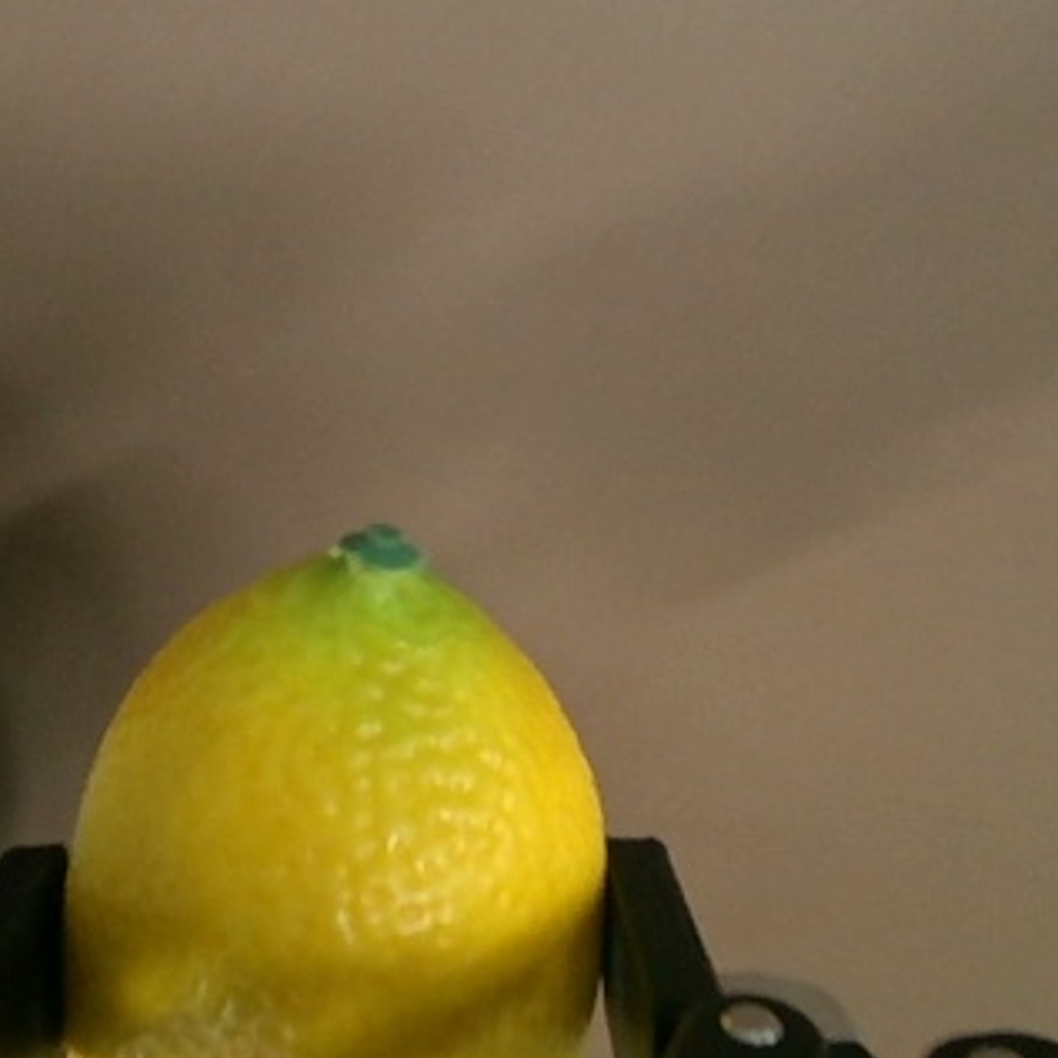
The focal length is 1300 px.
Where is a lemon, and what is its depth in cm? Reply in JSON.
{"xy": [335, 879], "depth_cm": 12.3}
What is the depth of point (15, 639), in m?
0.272
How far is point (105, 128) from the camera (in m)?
0.233
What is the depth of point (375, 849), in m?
0.124
